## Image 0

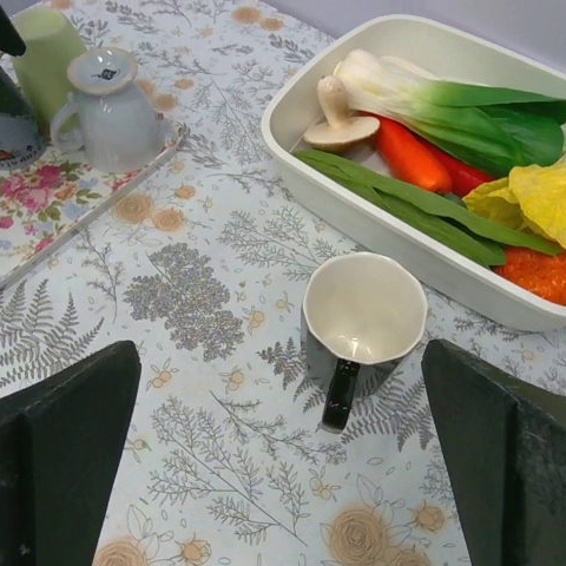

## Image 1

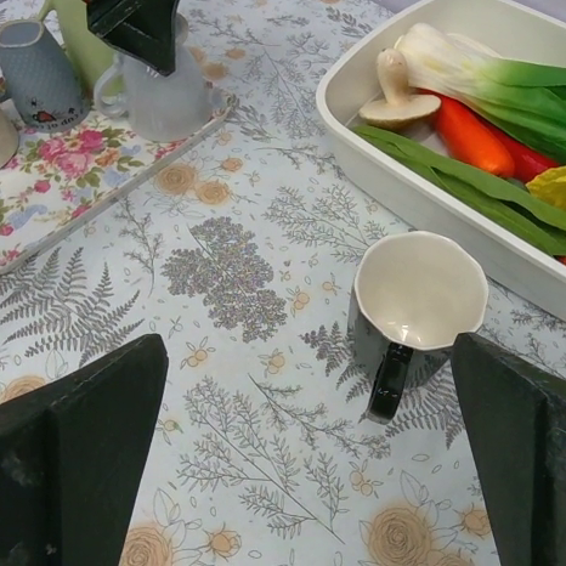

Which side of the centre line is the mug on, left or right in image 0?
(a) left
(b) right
(a) left
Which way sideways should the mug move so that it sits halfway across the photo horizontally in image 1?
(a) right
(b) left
(b) left
